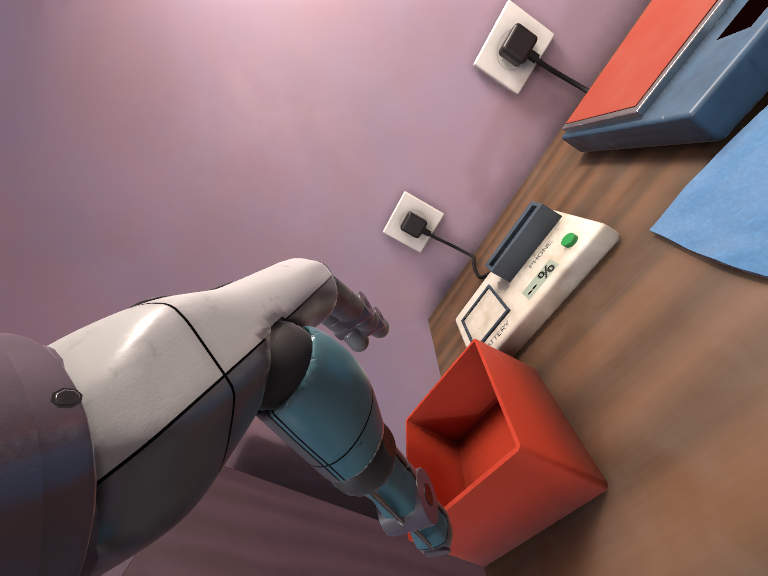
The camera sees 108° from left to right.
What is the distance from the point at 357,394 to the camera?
0.334ft

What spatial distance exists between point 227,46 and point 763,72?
1.951 ft

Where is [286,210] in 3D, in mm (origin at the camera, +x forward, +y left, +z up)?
(524, 182, 145)

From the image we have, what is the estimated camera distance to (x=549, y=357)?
26.2 centimetres

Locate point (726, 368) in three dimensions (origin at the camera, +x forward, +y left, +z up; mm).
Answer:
(152, -186, -44)

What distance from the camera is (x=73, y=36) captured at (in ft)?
1.411

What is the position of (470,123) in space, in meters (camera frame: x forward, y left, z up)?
(0.459, -0.142, 0.270)

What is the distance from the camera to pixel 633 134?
0.257 metres

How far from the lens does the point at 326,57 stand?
1.413ft

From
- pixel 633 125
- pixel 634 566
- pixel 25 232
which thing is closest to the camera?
pixel 634 566

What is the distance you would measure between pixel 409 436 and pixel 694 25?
0.430m

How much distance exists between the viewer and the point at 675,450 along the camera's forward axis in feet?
0.511

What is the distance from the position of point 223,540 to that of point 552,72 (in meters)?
0.973

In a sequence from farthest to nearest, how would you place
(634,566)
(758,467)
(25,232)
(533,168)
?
(25,232) → (533,168) → (634,566) → (758,467)

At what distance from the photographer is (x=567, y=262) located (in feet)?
0.861

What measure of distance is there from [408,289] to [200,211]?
16.82 inches

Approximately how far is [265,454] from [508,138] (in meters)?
0.961

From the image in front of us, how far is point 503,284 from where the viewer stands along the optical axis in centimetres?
34.2

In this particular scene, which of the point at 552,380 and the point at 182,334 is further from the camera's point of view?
the point at 552,380

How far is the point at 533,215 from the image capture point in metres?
0.300

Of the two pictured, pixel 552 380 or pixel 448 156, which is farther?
pixel 448 156

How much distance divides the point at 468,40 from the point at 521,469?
1.774 feet
